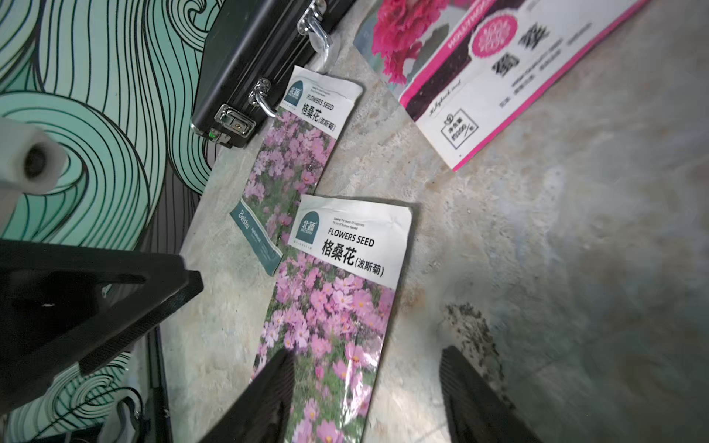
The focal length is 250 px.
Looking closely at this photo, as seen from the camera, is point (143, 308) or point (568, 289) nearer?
point (568, 289)

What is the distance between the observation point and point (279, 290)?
202mm

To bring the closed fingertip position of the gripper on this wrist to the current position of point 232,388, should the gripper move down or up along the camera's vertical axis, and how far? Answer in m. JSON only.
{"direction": "down", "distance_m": 0.092}

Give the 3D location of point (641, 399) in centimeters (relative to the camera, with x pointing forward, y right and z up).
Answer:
(7.4, 8.4, -5.0)

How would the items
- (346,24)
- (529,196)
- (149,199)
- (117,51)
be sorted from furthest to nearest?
(149,199) > (117,51) > (346,24) > (529,196)

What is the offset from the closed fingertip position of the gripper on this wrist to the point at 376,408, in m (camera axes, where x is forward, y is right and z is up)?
(0.032, 0.008, -0.040)

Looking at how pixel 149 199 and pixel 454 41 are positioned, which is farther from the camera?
pixel 149 199

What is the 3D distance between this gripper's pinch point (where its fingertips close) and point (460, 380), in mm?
38

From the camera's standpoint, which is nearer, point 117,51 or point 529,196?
point 529,196

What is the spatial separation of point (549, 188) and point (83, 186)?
0.584m

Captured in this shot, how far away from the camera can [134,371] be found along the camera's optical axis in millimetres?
437

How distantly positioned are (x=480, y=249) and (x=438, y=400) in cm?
6.5

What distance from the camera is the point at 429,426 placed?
10.9 centimetres

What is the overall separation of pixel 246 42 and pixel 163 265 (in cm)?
22.7

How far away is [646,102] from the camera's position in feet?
0.293

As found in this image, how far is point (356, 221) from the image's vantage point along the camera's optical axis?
0.162 meters

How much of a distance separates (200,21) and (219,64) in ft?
0.734

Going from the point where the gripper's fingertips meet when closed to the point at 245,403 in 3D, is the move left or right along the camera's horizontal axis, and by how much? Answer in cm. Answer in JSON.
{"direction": "left", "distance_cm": 3.2}

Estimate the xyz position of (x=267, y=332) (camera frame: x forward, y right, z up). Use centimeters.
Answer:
(19.9, -7.3, -8.4)

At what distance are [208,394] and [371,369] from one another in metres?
0.220

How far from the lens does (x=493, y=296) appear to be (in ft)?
0.344

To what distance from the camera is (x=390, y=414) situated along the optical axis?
4.76 inches

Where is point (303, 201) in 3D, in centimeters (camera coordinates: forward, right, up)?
(21.0, -4.7, 1.4)

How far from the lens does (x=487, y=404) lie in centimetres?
6.3

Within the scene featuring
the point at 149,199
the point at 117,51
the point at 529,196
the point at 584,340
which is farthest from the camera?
the point at 149,199

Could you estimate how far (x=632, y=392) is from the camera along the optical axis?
0.075 m

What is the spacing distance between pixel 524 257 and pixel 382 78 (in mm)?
149
